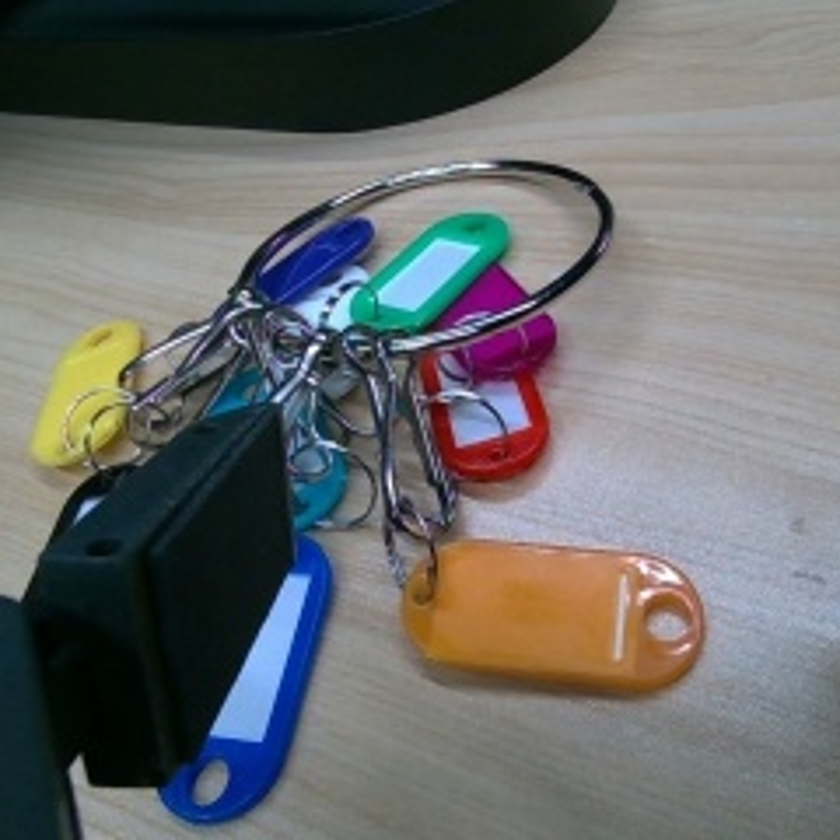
If the orange tag at (554, 614) slid sideways at a constant speed, which way, right or left, would get it out of the photo sooner? Format: JSON Answer: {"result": "right"}
If I'm facing the camera, should I look to my right or left of the orange tag at (554, 614) to find the blue tag at (250, 743)? Format: JSON Answer: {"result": "right"}
Would cropping away the right half of this picture keep the blue tag at (250, 743) in view? Format: JSON Answer: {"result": "yes"}
